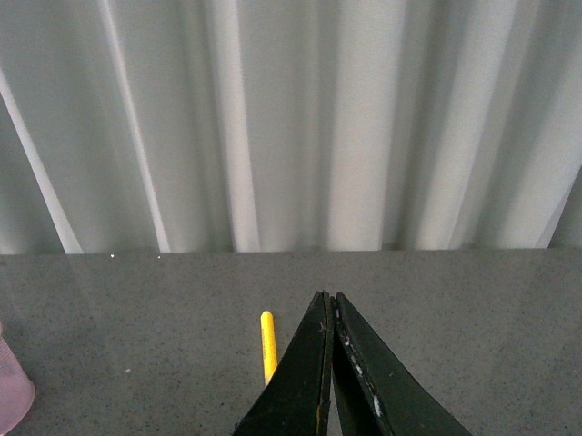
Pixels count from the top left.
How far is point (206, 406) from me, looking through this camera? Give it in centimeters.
Around 37.5 cm.
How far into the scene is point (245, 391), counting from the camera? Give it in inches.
Approximately 15.3 in.
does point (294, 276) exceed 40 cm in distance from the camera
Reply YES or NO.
YES.
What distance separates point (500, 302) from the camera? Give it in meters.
Approximately 0.508 m.
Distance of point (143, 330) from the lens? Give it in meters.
I'd say 0.469 m.
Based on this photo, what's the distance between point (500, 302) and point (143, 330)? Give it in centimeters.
It comes to 49.1 cm.
